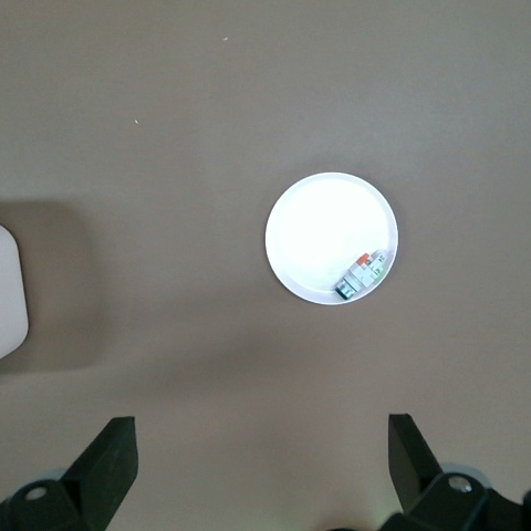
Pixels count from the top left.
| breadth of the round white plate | 187 mm |
